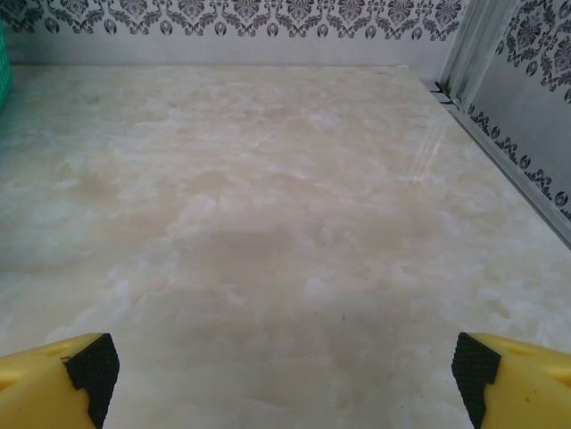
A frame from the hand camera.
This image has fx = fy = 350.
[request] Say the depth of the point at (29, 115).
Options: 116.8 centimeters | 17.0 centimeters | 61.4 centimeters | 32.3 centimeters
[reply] 32.3 centimeters
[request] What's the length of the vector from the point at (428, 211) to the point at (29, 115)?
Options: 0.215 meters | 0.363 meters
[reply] 0.363 meters
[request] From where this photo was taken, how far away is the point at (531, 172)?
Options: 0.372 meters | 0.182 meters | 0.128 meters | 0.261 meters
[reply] 0.372 meters
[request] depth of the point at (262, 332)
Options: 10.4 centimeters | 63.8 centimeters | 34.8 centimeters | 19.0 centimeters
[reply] 19.0 centimeters
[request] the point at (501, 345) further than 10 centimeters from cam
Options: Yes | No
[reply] No
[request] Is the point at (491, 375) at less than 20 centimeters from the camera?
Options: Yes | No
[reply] Yes
